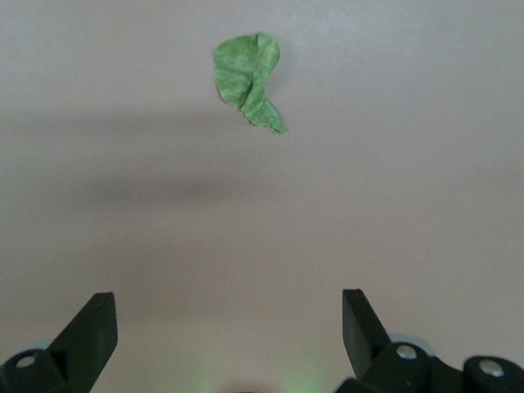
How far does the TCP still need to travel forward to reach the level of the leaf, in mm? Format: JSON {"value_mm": 367}
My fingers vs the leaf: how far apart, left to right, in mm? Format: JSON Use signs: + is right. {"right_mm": 1}
